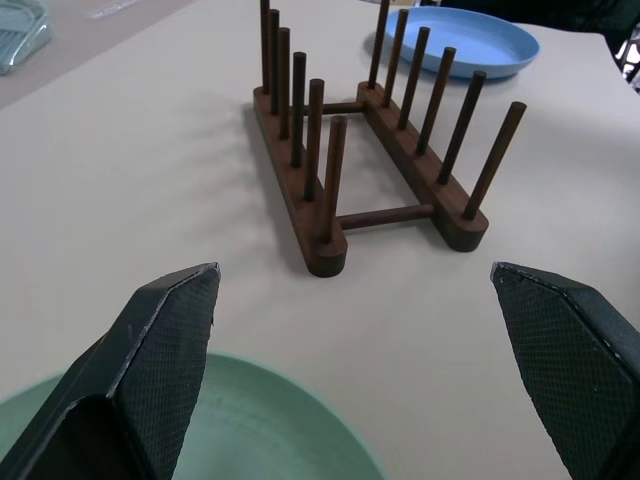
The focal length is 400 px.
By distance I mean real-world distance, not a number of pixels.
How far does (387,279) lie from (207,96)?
0.823ft

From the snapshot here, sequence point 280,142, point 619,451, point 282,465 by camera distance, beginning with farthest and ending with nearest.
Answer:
point 280,142
point 282,465
point 619,451

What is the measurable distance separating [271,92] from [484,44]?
376 millimetres

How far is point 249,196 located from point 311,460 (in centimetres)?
17.1

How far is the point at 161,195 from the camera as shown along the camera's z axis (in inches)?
10.36

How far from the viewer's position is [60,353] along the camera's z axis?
181 mm

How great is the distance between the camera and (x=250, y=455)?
15.2 centimetres

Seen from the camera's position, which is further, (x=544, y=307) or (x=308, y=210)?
(x=308, y=210)

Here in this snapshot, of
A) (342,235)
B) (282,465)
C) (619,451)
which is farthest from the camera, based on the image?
(342,235)

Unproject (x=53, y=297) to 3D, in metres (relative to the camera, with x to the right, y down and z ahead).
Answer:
(-0.138, 0.028, 0.202)

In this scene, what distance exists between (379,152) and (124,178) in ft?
0.634

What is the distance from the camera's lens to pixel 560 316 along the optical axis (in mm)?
75

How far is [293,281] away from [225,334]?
0.156 ft

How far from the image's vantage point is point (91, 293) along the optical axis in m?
0.205

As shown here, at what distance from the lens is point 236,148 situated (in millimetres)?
308

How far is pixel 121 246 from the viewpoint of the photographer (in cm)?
22.9

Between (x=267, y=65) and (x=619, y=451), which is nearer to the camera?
(x=619, y=451)

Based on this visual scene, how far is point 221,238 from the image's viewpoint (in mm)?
239

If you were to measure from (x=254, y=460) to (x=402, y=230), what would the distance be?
0.161 metres

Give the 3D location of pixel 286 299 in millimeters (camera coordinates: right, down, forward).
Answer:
(-18, 30, 211)

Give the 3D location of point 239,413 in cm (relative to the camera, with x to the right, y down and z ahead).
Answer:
(-3.3, 6.9, 16.0)

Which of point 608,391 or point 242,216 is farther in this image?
point 242,216

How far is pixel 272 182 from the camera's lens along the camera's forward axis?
0.926 ft
